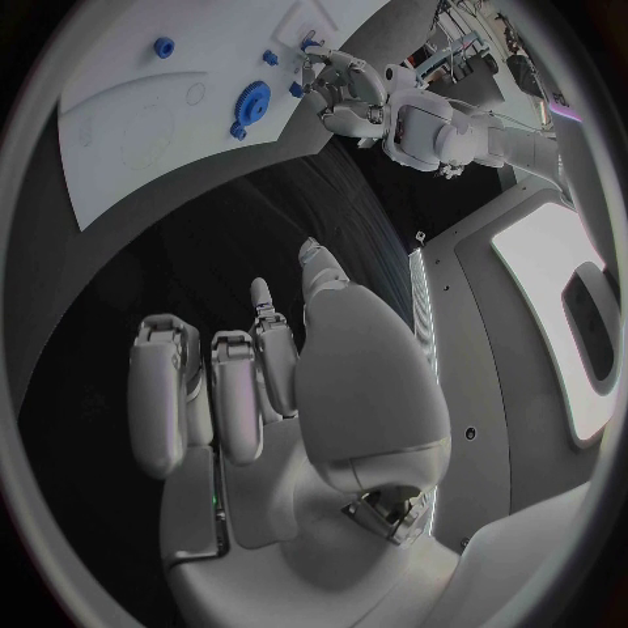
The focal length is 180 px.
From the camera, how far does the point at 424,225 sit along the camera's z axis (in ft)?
8.469

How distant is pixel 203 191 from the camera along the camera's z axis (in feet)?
0.866

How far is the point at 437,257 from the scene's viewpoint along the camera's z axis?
7.335ft

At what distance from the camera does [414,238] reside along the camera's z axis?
2.766 meters

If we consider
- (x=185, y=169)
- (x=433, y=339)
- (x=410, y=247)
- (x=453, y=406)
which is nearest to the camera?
(x=185, y=169)

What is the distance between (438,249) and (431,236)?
0.438m

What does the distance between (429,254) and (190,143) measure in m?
3.177

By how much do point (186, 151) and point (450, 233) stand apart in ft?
11.250

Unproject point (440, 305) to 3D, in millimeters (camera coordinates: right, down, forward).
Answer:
(1498, -72, 1687)

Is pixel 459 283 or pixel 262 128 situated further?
pixel 459 283

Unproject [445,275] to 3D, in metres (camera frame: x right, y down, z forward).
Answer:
(1.789, -0.399, 1.886)

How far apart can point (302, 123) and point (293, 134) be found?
3.3 cm

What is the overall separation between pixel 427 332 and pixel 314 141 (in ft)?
5.728

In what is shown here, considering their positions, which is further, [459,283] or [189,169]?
[459,283]

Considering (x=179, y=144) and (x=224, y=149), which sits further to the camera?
(x=224, y=149)

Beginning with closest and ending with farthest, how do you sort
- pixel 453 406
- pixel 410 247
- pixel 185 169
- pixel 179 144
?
1. pixel 179 144
2. pixel 185 169
3. pixel 453 406
4. pixel 410 247

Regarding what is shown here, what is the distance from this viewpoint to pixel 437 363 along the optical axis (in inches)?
51.96

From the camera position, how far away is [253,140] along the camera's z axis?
10.27 inches

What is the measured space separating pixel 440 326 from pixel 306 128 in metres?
1.847

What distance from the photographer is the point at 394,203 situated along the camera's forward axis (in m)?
2.573

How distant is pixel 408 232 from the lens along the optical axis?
2.745 metres

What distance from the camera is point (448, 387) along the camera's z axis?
3.677 ft

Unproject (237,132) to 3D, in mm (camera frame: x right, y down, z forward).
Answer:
(-104, -210, 193)
